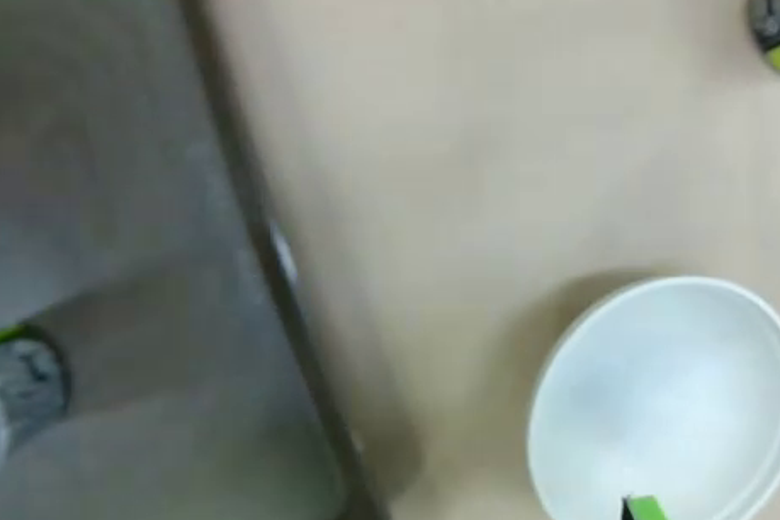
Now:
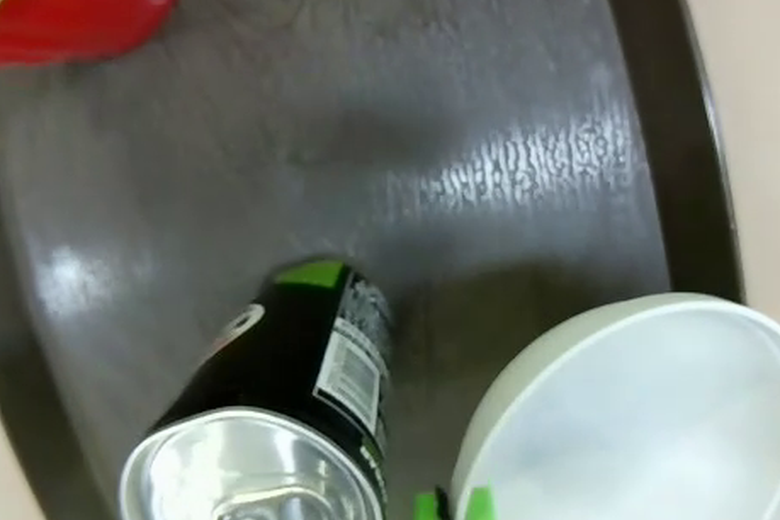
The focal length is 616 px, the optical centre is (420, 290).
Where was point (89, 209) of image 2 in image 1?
out of view
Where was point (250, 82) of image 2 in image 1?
out of view
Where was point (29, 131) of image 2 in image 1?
out of view
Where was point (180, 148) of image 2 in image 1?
out of view
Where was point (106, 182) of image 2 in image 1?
out of view
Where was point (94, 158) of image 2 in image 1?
out of view
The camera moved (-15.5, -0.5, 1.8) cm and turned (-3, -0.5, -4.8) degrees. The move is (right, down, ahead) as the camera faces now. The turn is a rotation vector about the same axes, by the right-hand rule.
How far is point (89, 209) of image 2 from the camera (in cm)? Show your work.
Same point in image 1: out of view, so can't triangulate
Depth ≈ 20.8 cm
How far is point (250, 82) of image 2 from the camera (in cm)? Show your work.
Same point in image 1: out of view, so can't triangulate
Depth ≈ 20.2 cm
